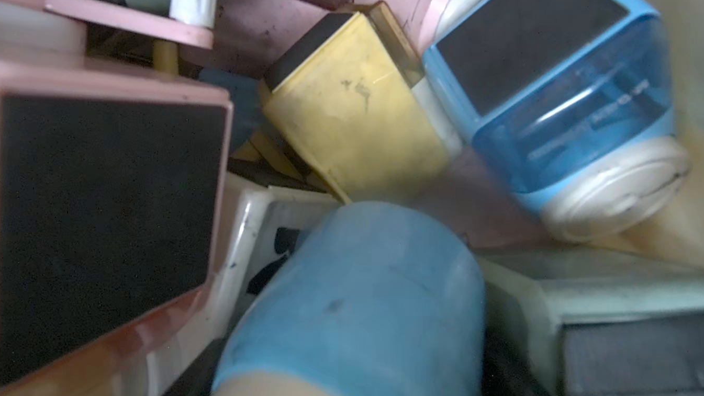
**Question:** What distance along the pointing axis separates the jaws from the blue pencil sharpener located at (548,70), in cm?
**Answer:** 3.5 cm.

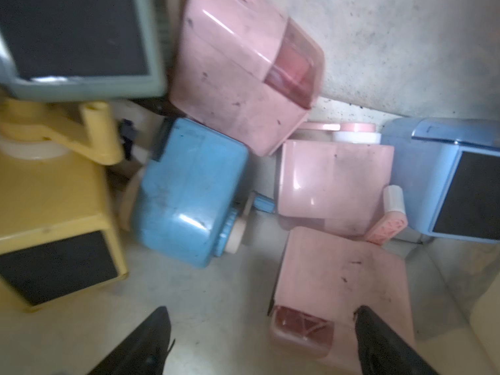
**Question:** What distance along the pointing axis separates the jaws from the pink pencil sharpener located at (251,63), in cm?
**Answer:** 6.1 cm.

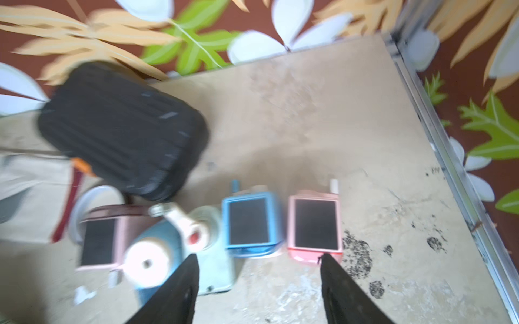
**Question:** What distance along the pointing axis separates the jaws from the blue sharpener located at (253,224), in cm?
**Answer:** 7.5 cm.

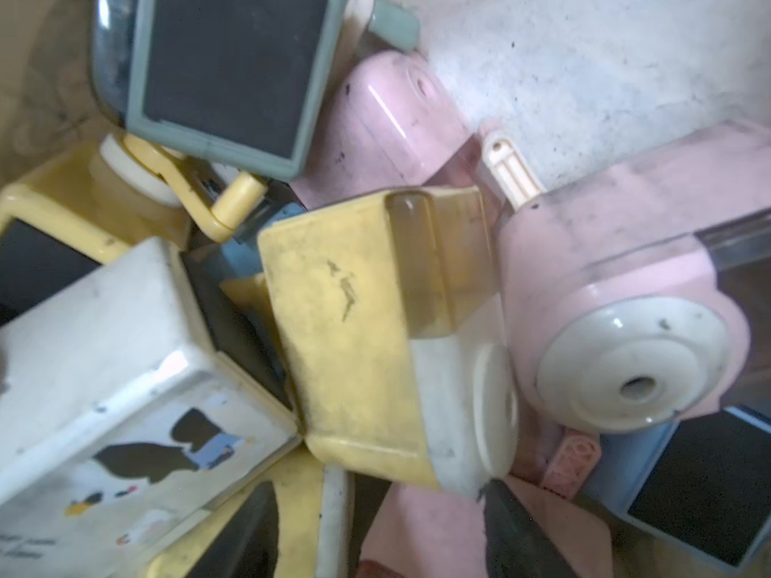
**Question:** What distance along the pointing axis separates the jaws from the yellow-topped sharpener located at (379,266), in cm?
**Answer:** 2.5 cm.

